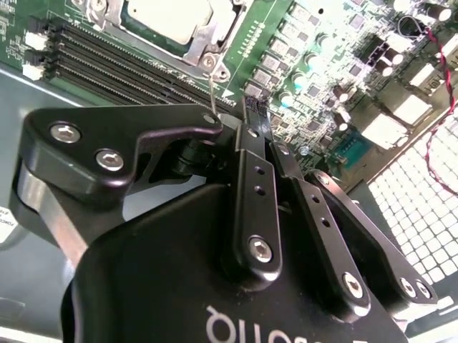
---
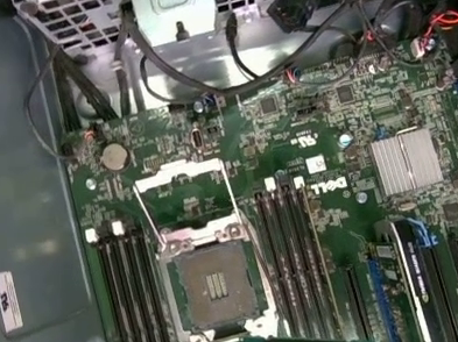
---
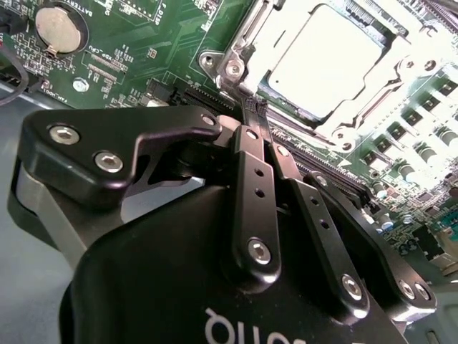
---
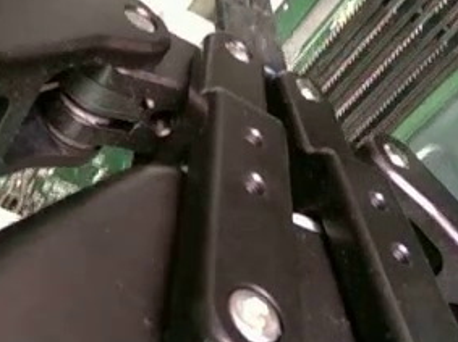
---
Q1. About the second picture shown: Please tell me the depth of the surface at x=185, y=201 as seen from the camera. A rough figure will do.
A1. about 35 centimetres

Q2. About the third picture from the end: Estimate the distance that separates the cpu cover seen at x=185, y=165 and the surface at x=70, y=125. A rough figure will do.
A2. about 13 centimetres

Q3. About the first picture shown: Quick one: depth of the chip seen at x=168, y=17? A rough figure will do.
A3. about 16 centimetres

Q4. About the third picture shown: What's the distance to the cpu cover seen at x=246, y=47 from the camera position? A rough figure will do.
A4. about 13 centimetres

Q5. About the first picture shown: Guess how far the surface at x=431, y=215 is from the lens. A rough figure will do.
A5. about 14 centimetres

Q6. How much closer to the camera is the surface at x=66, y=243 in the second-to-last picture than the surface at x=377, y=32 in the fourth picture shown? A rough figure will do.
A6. 12 centimetres

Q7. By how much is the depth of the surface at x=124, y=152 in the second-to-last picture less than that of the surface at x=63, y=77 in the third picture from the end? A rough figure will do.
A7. 31 centimetres

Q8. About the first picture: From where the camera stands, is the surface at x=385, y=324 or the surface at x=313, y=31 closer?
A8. the surface at x=385, y=324

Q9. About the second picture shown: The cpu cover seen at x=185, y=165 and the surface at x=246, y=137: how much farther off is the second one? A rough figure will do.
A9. about 5 centimetres

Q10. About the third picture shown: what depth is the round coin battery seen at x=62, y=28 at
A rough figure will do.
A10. about 13 centimetres

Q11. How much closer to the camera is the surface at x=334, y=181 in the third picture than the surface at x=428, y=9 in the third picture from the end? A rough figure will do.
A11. 15 centimetres

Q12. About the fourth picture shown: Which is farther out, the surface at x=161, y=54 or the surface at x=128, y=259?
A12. the surface at x=161, y=54

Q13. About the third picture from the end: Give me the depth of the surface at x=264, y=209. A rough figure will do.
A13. about 34 centimetres

